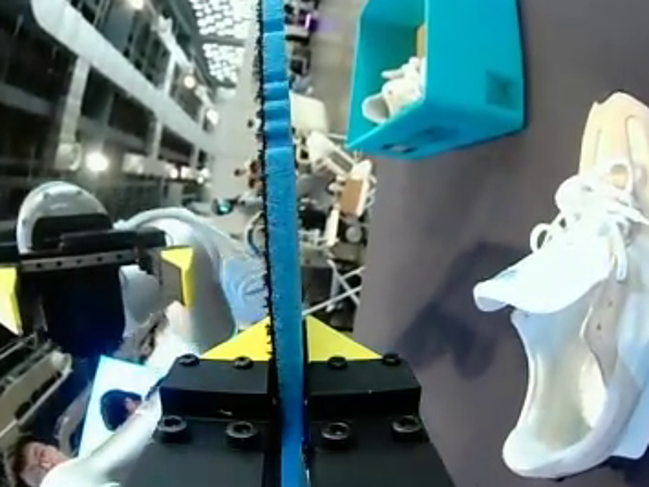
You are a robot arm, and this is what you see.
How far is the shoe at <598, 297> from me, looking through this camera? In centimeters, please. Answer: Roughly 18.2 centimeters from the viewpoint.
What's the distance to the surface at <225, 79> from the camera position? In centimeters, please. Answer: About 667.9 centimeters from the camera.
How much distance separates the camera from the insole at <273, 130>? In centimeters, please. Answer: Close to 7.0 centimeters.
Is the surface at <19, 4> nearer to the camera than the surface at <545, 275>, or the other way round? Answer: I'd say the surface at <545, 275>.
Give me the range from the camera to the surface at <448, 50>. In centimeters, please. Answer: Somewhere near 37.4 centimeters.
